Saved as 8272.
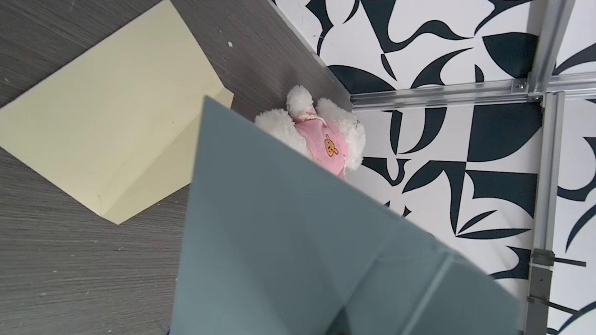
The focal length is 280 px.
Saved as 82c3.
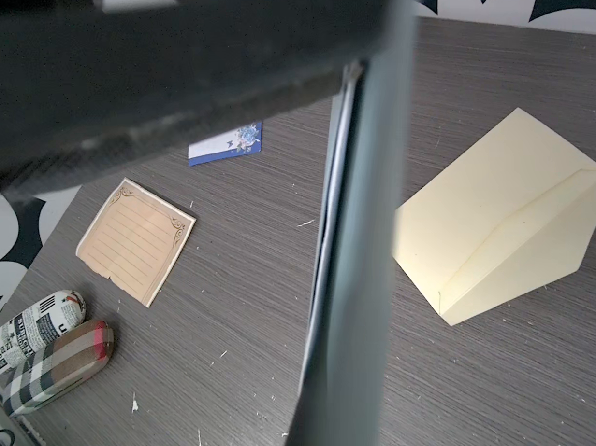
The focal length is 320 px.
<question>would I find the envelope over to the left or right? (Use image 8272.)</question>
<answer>Left.</answer>
